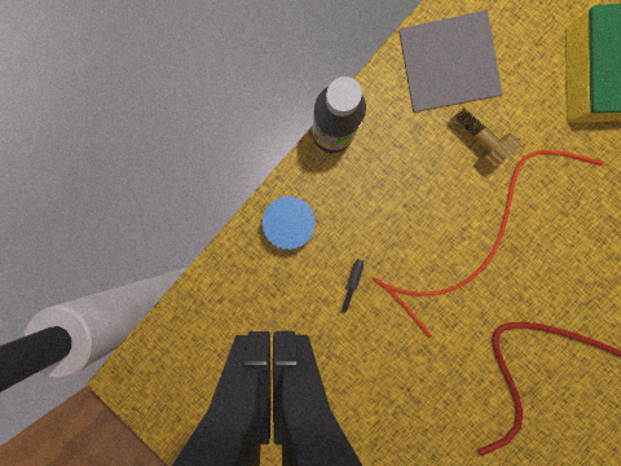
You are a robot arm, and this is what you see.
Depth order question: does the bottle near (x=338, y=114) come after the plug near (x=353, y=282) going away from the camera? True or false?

False.

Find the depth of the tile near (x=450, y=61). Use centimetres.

I'd estimate 41.2 cm.

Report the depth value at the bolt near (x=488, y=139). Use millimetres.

I'd say 389 mm.

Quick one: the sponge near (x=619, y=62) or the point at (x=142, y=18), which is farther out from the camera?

Probably the point at (x=142, y=18).

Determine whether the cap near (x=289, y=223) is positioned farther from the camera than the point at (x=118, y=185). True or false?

False.

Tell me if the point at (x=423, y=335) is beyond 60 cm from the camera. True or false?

False.

